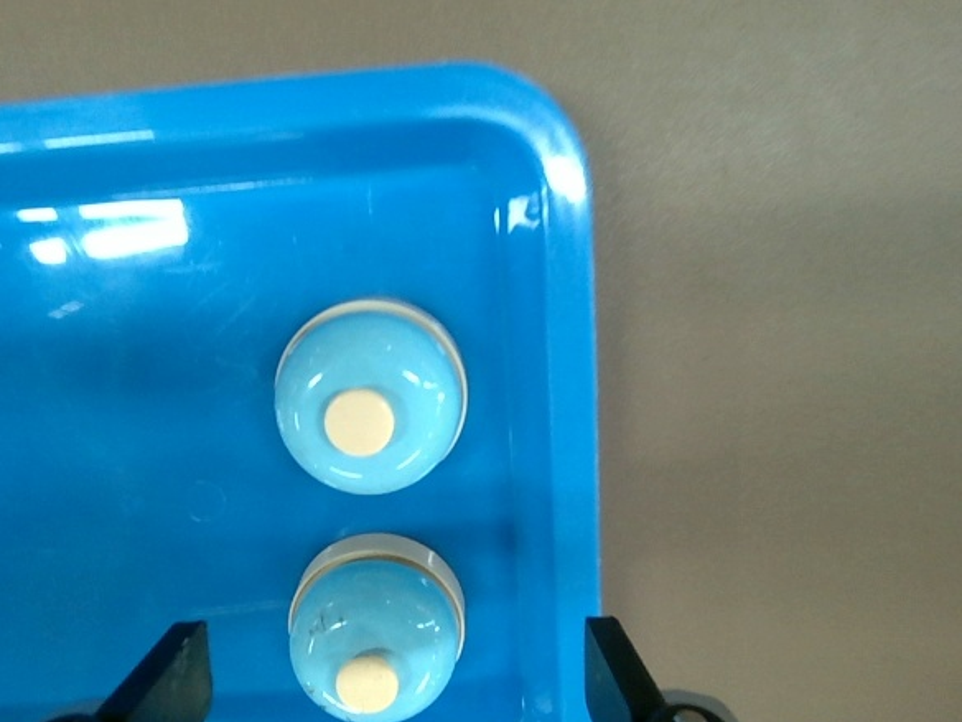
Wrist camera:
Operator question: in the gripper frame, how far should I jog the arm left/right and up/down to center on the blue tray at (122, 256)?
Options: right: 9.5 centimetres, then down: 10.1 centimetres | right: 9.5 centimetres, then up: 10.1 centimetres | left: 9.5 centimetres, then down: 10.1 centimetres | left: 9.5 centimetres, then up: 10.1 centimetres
left: 9.5 centimetres, then up: 10.1 centimetres
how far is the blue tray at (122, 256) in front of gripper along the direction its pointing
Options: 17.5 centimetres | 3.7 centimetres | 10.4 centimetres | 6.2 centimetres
6.2 centimetres
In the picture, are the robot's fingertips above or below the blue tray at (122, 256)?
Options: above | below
below
